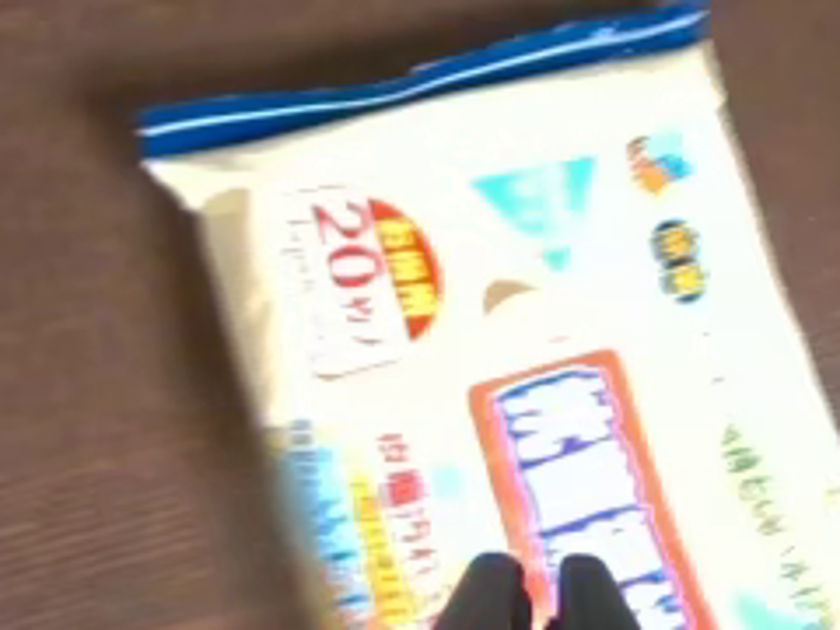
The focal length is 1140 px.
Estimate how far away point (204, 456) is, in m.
0.251
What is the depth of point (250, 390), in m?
0.256
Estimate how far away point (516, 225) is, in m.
0.254
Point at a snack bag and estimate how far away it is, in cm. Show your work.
Position in the image: (530, 376)
Endpoints: (295, 541), (813, 379)
Size in pixels = sqrt((813 - 295)**2 + (541 - 379)**2) = 543 px
Actual size ~ 12.4 cm
Depth = focal length * actual size / size in pixels = 1140 * 12.4 / 543 = 26.0 cm
